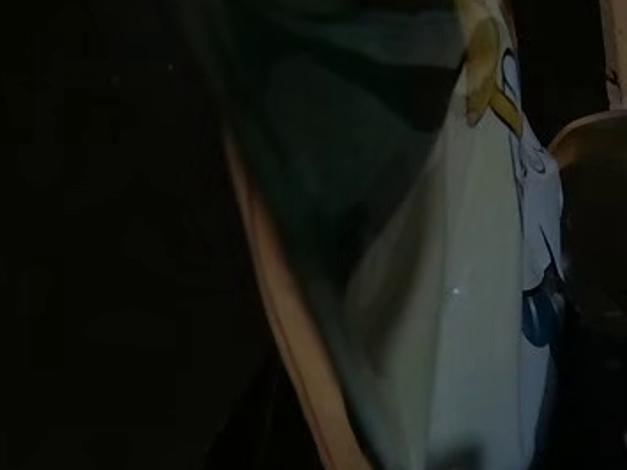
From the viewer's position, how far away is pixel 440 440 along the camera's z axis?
0.218ft

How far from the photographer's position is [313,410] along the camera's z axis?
6.5 centimetres

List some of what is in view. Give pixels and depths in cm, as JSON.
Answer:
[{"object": "packet", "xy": [456, 265], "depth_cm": 6.9}]

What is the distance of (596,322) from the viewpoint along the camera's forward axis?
3.34 inches

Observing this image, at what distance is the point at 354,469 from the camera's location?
66 mm

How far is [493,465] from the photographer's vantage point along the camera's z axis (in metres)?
0.071

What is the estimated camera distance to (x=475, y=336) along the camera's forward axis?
0.227 feet

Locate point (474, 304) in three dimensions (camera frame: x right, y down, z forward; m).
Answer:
(0.016, 0.007, 0.070)

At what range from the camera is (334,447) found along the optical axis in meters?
0.066

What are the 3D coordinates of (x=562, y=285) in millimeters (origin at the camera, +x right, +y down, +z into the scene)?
(32, 7, 89)

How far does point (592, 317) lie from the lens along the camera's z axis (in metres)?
0.086
